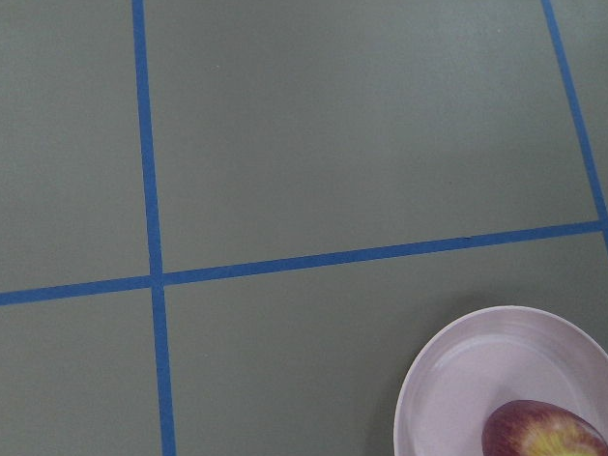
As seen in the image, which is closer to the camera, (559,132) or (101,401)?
(101,401)

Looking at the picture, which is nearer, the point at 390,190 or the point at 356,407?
the point at 356,407

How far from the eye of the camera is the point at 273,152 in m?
0.399

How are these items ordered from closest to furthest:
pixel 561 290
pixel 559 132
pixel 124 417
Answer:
1. pixel 124 417
2. pixel 561 290
3. pixel 559 132

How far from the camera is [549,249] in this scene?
40.5 centimetres

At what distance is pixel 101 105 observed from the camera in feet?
1.291

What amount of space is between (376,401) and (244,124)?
26.3 cm

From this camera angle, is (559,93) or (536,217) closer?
(536,217)

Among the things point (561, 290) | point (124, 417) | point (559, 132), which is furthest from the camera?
point (559, 132)

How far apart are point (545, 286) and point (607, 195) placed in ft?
0.365

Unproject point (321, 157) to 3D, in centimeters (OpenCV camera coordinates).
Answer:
(1.6, -6.3, 40.2)

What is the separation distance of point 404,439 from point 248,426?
0.400 ft

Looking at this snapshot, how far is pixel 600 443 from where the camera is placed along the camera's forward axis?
0.300 meters

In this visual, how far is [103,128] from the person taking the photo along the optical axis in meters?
0.390

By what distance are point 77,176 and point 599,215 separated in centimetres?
46.8

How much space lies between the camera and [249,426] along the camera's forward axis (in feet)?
1.156

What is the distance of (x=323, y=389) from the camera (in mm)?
363

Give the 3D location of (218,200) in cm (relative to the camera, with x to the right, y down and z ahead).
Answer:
(-7.3, -2.4, 38.6)

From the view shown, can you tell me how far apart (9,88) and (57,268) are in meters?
0.167

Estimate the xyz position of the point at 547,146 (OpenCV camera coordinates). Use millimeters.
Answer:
(231, -77, 425)

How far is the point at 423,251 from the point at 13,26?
419 mm

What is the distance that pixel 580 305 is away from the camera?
0.397 meters

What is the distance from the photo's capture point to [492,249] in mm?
400
